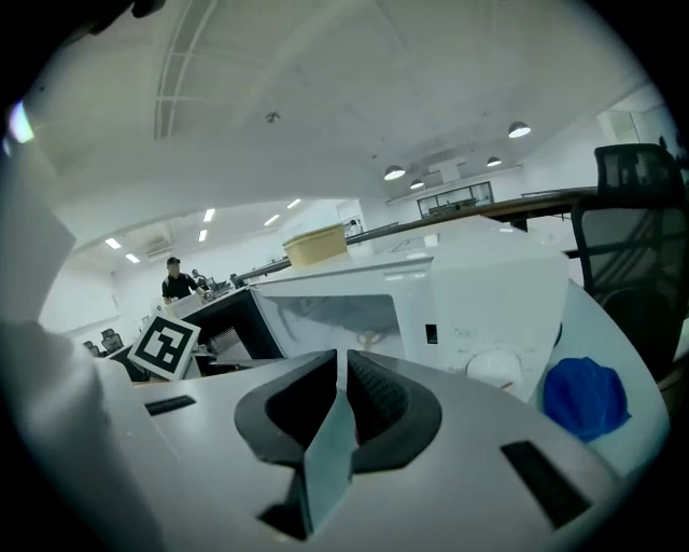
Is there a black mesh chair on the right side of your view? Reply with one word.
Yes
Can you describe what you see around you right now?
I'm in a bright, white-walled office or lab, with my gripper's dark jaws in front of me and a white box-shaped appliance with an open cavity just beyond them. A yellowish container sits on top of it, and a crumpled blue item and a black mesh chair are off to the right. On the left there is a black-and-white square marker, with a person in dark clothes further back.
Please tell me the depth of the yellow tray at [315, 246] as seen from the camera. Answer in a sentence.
The range from the camera to the yellow tray at [315, 246] is 286 mm.
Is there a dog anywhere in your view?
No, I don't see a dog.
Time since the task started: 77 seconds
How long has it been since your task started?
It has been 77 seconds since the task started.
